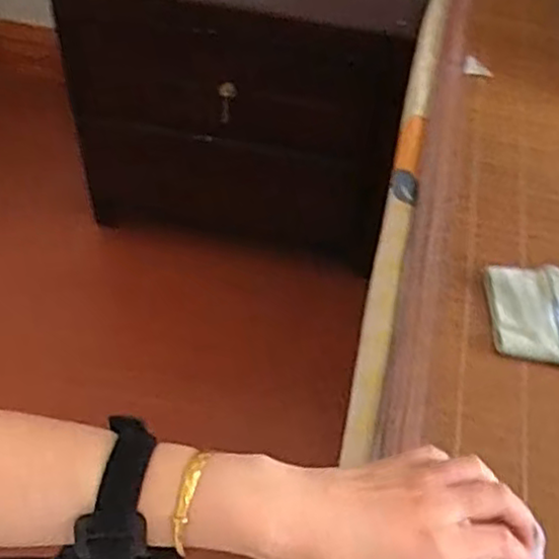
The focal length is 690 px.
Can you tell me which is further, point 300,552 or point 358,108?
point 358,108

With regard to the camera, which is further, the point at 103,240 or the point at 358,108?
the point at 103,240

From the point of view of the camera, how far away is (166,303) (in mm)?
1343

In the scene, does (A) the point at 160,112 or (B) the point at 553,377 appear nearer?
(B) the point at 553,377

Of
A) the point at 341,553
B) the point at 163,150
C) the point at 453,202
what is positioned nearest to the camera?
the point at 341,553

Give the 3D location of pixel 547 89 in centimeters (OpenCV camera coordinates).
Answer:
(31.7, -22.5, 79.5)

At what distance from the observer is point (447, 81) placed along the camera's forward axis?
0.805 m

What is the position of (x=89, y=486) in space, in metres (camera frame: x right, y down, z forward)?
(-0.100, 0.109, 0.378)

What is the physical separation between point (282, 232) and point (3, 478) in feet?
2.952

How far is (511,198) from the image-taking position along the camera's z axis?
67.4cm

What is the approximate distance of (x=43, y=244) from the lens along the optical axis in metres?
1.322

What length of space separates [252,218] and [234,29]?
0.383m

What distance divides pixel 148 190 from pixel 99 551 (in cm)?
93.8

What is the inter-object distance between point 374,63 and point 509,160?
0.326 m

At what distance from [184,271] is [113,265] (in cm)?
13.7

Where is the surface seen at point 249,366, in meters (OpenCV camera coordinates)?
(-0.056, 0.164, 1.341)

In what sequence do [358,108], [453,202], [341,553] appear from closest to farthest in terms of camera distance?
[341,553]
[453,202]
[358,108]

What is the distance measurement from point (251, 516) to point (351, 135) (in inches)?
31.70

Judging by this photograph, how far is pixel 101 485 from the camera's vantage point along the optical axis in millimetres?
377

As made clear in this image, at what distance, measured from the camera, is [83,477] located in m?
0.379

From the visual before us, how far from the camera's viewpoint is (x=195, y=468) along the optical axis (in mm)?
375

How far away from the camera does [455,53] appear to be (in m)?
0.847

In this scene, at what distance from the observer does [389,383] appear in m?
0.532
